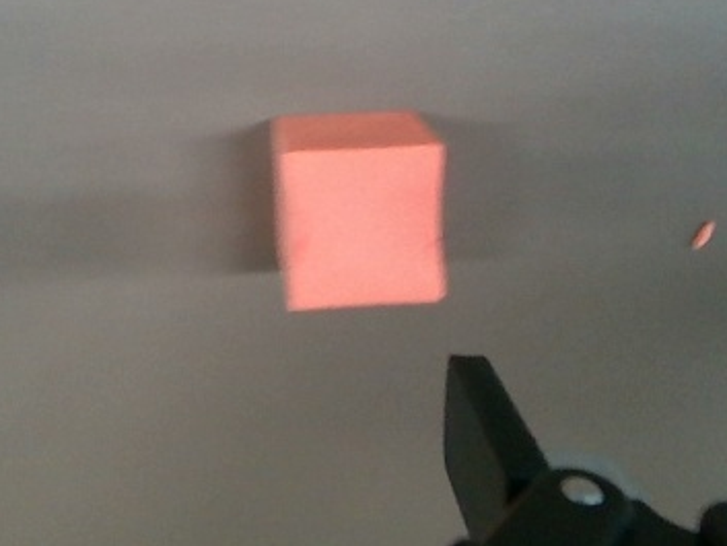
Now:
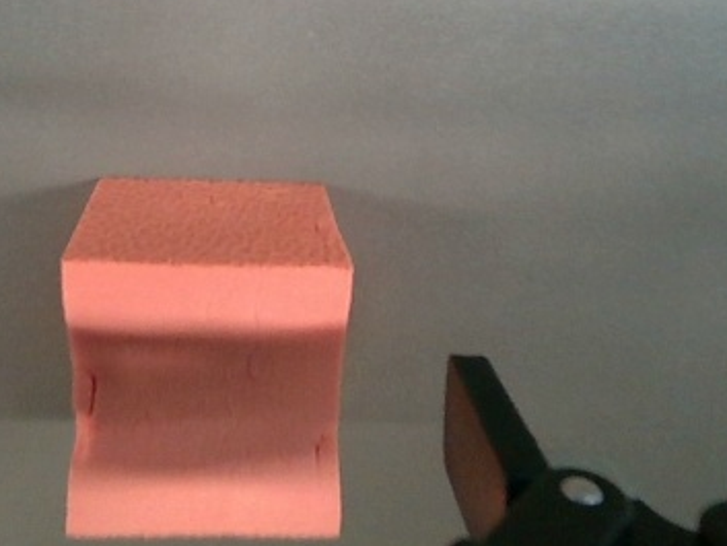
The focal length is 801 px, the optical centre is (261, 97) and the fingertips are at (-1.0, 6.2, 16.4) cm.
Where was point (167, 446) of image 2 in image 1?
[341, 256]
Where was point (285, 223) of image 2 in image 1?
[395, 130]
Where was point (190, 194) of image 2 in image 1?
[333, 122]
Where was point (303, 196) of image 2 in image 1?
[402, 117]
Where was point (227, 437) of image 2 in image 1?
[375, 249]
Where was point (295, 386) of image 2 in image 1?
[410, 217]
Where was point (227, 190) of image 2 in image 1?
[355, 118]
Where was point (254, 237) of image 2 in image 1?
[380, 138]
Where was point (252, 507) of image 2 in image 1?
[391, 288]
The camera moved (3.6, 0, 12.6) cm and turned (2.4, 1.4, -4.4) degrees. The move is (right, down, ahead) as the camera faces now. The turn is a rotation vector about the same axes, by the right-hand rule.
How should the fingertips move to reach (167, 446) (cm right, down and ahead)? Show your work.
Same point in image 1: (341, 256)
Lens distortion: small
Corrected for the turn = (341, 256) rotated by (-2.4, -1.4, 4.4) degrees = (308, 296)
Shift in y = 296 - 446 = -150 px
Pixels from centre = 296 - 97 = 199 px
Depth = (focal length · move down - pixels from centre · move ahead) / shift = (801 · 0 - 199 · 12.6) / (-150) = (0 - 2507.4) / (-150) = -2507.4 / (-150) = 16.7 cm
Right of the camera = (x - centre x) · depth / focal length = (167 - 261) · 16.7 / 801 = -2.0 cm
Down from the camera = (y - centre y) · depth / focal length = (446 - 97) · 16.7 / 801 = 7.3 cm
From the fingertips = (right, down, depth) - fingertips = (-2.0, 7.3, 16.7) - (-1.0, 6.2, 16.4) = (-1.0, 1.1, 0.3) cm
Would the fingertips close on that exact spot? maybe
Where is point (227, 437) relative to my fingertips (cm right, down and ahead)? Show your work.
Same point in image 1: (375, 249)
Lens distortion: small
Corrected for the turn = (375, 249) rotated by (-2.4, -1.4, 4.4) degrees = (343, 291)
Shift in y = 291 - 437 = -146 px
Pixels from centre = 291 - 97 = 194 px
Depth = (focal length · move down - pixels from centre · move ahead) / shift = (801 · 0 - 194 · 12.6) / (-146) = (0 - 2444.4) / (-146) = -2444.4 / (-146) = 16.7 cm
Right of the camera = (x - centre x) · depth / focal length = (227 - 261) · 16.7 / 801 = -0.7 cm
Down from the camera = (y - centre y) · depth / focal length = (437 - 97) · 16.7 / 801 = 7.1 cm
From the fingertips = (right, down, depth) - fingertips = (-0.7, 7.1, 16.7) - (-1.0, 6.2, 16.4) = (0.3, 0.9, 0.3) cm
Would the fingertips close on that exact spot? yes
